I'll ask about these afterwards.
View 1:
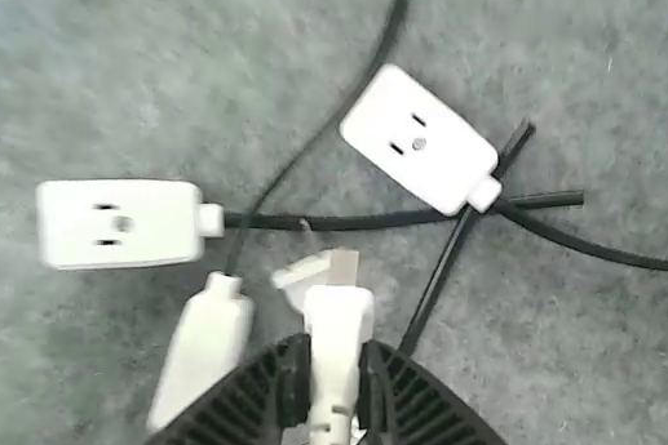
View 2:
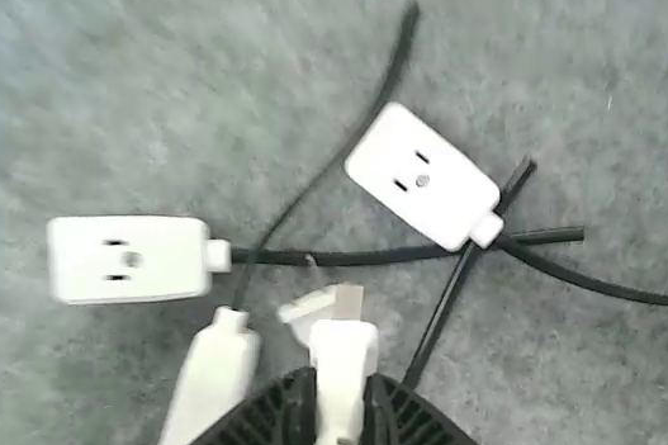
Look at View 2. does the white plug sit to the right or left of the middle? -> left
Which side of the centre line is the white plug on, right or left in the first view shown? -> left
